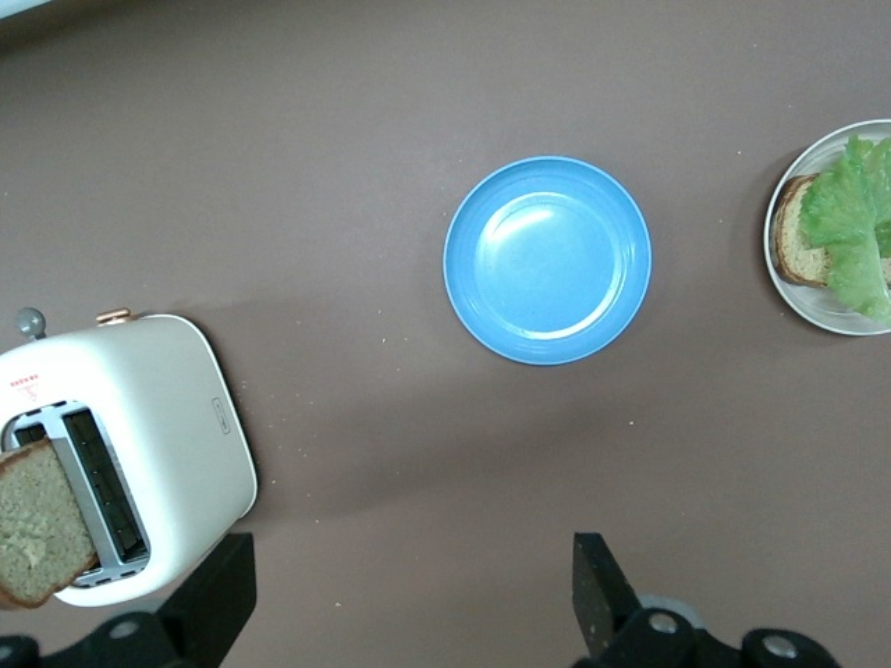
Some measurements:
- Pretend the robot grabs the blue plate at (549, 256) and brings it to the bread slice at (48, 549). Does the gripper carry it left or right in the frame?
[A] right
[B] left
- [B] left
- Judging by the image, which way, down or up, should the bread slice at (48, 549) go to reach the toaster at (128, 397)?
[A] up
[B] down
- [A] up
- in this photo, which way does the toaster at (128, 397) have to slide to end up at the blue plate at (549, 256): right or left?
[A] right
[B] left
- [A] right
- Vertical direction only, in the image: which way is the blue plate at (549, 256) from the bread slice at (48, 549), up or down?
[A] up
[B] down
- [A] up
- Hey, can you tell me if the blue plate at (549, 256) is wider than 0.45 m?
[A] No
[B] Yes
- [A] No
